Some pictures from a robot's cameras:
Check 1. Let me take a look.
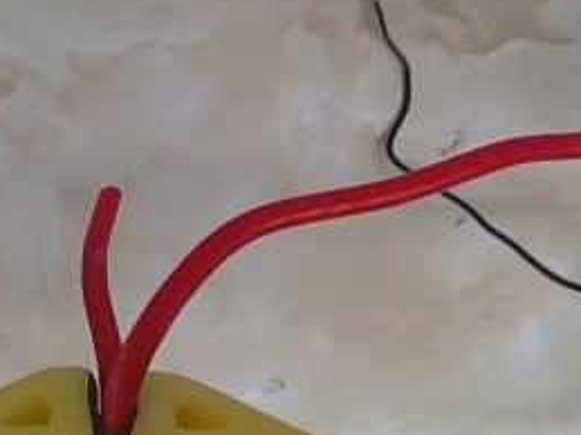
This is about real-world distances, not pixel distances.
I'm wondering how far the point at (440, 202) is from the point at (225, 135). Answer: Estimated: 6.2 centimeters.
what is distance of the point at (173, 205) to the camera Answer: Its depth is about 24.1 centimeters.
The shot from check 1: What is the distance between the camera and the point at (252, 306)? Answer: The depth is 24.2 centimeters.
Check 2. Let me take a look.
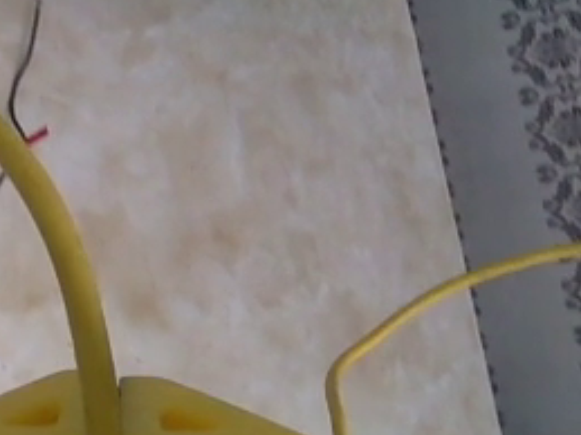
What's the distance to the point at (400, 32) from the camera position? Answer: The depth is 64.9 centimeters.
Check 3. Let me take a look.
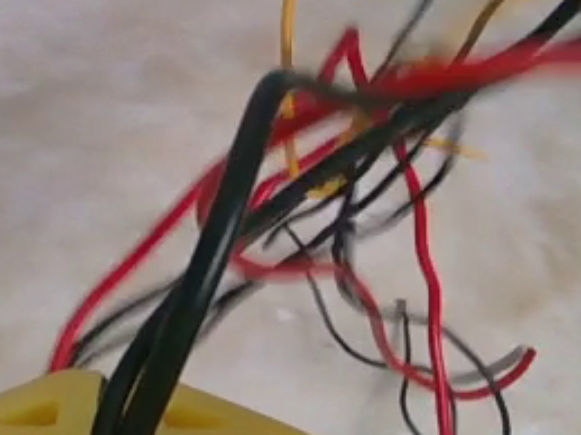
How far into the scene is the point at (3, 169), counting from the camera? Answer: The point at (3, 169) sits about 29.5 centimeters away.
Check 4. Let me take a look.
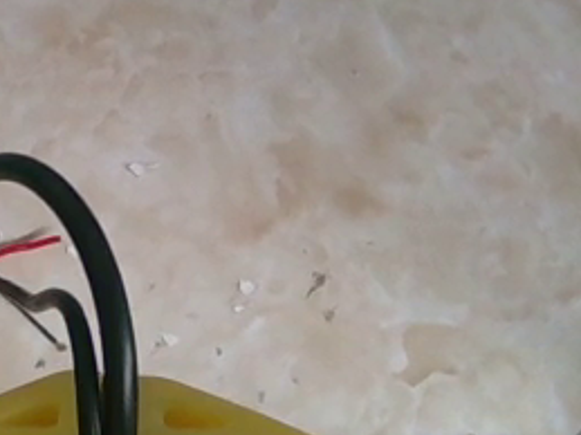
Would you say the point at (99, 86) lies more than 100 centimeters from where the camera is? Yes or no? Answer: no
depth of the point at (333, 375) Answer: Somewhere near 41.9 centimeters.
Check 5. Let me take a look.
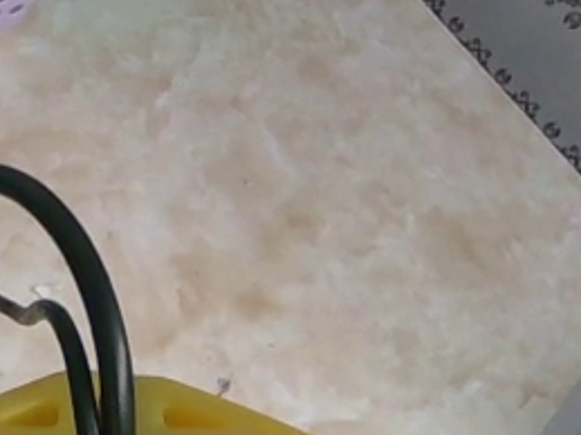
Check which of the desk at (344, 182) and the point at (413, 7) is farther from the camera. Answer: The point at (413, 7) sits farther back.
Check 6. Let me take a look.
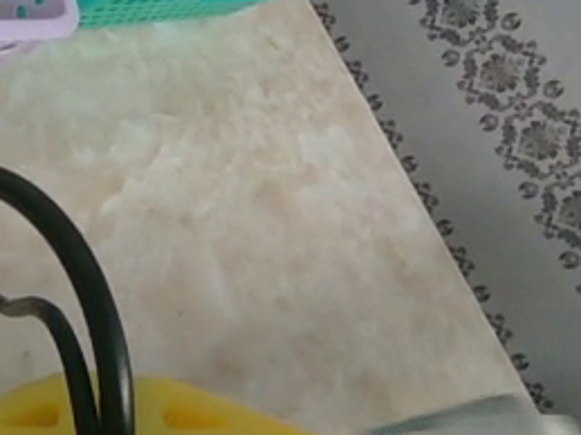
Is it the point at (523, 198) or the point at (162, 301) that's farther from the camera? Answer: The point at (523, 198) is deeper.
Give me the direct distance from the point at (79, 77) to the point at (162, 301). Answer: That's roughly 13.4 centimeters.
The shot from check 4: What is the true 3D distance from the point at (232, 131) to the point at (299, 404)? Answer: 13.1 centimeters or so.
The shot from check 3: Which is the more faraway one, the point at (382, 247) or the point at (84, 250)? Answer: The point at (382, 247), I'd say.
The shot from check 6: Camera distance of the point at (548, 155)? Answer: It's about 72.4 centimeters away.
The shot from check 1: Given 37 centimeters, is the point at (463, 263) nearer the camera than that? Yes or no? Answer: yes
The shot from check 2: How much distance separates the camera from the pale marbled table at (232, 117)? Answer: It's 46.2 centimeters away.
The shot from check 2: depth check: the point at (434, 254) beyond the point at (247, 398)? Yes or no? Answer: yes
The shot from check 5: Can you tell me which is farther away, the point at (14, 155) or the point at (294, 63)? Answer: The point at (294, 63) is farther.
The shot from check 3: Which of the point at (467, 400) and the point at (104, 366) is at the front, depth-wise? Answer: the point at (104, 366)
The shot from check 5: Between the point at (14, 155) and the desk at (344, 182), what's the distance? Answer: My estimate is 21.6 centimeters.
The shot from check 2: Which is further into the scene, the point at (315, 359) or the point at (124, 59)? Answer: Probably the point at (315, 359).
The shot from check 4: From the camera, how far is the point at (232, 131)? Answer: 43.8 centimeters from the camera.
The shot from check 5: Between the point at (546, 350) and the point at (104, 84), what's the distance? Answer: Approximately 31.6 centimeters.
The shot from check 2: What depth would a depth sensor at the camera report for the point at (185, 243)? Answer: Its depth is about 41.5 centimeters.
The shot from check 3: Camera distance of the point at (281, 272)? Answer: Approximately 31.4 centimeters.
